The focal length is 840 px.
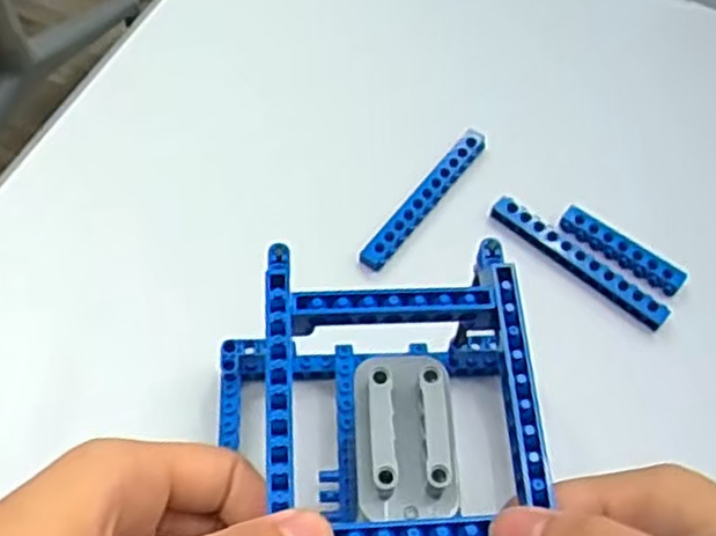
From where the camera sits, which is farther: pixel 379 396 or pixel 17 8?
pixel 17 8

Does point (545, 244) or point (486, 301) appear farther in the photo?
point (545, 244)

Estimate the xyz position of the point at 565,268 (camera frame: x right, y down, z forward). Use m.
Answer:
(0.100, 0.000, 0.404)

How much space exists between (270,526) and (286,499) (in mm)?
17

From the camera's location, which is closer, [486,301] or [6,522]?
[6,522]

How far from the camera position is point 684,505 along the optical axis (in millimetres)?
230

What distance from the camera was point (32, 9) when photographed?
55.88 inches

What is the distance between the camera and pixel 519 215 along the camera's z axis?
41.3 cm

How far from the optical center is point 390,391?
0.869 ft

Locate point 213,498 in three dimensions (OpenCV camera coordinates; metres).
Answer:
(-0.042, 0.067, 0.242)

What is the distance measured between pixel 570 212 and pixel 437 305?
0.174 metres

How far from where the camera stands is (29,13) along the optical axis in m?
1.416

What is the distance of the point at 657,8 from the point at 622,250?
0.584 ft

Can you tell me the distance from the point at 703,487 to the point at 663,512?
0.013 meters

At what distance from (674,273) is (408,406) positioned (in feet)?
0.632

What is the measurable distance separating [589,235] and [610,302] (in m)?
0.036

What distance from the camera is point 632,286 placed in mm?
394

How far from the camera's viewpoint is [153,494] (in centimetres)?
22.6

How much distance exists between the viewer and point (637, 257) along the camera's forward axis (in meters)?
0.402

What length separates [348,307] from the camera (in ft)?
0.867

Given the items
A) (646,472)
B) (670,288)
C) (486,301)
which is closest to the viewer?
(646,472)

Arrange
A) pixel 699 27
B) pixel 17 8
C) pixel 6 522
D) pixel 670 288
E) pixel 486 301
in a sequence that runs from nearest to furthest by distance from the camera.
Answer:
pixel 6 522
pixel 486 301
pixel 670 288
pixel 699 27
pixel 17 8

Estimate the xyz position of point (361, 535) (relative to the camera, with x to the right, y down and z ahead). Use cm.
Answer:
(0.1, 7.4, 23.1)
